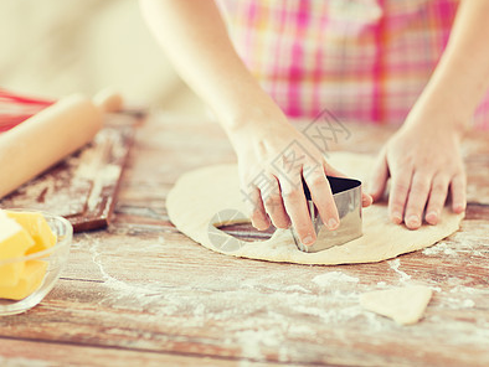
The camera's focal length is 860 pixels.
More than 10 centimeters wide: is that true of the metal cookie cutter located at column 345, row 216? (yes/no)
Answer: No.
